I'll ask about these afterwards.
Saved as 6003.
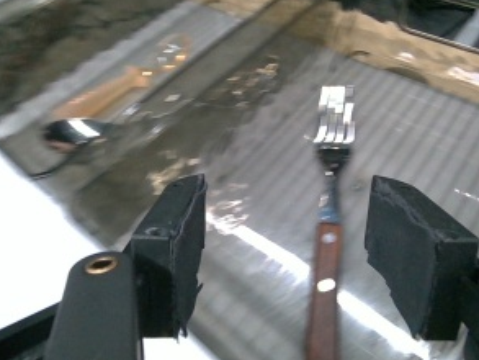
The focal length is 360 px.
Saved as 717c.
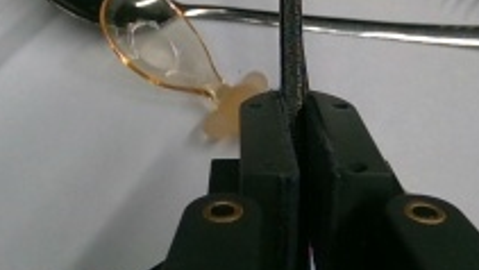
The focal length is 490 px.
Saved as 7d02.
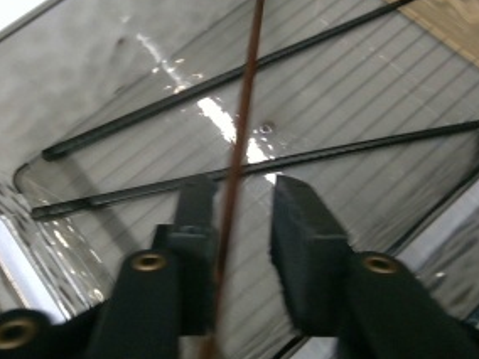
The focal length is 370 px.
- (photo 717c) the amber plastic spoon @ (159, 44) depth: 6.6 inches.
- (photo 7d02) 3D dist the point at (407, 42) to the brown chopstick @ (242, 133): 4.4 inches.
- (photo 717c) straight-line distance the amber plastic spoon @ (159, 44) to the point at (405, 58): 3.6 inches.
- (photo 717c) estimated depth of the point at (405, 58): 7.3 inches.
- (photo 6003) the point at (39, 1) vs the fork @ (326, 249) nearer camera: The fork @ (326, 249).
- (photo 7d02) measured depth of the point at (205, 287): 3.1 inches.
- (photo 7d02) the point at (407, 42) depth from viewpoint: 8.6 inches.
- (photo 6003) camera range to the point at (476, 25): 9.0 inches.
